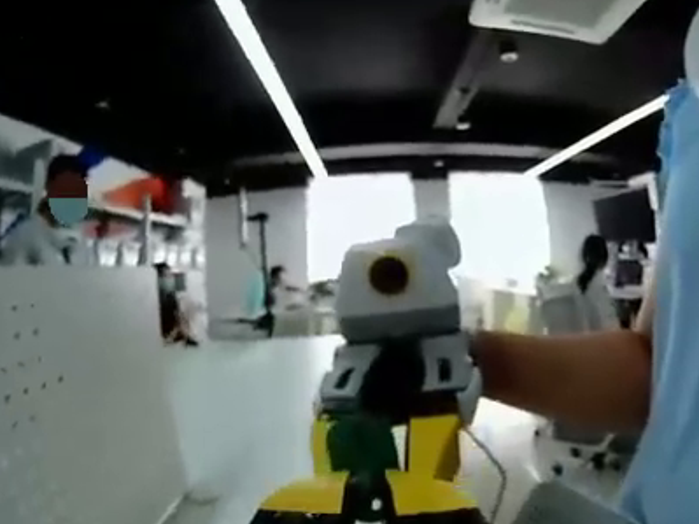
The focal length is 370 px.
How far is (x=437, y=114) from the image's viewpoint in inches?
161.72

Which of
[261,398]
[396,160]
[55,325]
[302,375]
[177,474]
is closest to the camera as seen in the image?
[55,325]

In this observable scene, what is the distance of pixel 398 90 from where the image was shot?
355.1 cm

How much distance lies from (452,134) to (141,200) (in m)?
3.955

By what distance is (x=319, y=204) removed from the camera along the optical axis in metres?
5.423

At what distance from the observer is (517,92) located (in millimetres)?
3340

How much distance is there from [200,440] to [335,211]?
4.835m

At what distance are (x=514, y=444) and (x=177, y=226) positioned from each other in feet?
14.126

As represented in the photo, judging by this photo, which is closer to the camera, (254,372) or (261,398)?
(261,398)

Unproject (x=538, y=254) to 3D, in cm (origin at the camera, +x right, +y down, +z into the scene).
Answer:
(280.9, -15.2, 504.7)

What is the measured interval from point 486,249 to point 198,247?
4.000 m

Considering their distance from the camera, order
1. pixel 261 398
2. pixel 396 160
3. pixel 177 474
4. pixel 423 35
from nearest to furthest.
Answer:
1. pixel 177 474
2. pixel 261 398
3. pixel 423 35
4. pixel 396 160

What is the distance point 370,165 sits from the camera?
17.818 feet

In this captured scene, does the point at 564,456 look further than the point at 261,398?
Yes

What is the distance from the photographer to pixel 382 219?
5.346 m

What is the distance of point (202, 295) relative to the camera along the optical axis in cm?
467.2

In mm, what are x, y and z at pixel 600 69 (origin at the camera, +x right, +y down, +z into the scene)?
(2270, -1860, 2528)

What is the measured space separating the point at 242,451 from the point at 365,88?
3.592 m

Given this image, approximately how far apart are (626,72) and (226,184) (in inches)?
209.31

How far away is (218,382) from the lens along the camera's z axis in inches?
44.61

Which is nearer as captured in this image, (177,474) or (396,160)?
(177,474)

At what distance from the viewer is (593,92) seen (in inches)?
117.31

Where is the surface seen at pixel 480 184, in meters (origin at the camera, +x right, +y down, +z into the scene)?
(1.955, -1.186, 5.275)
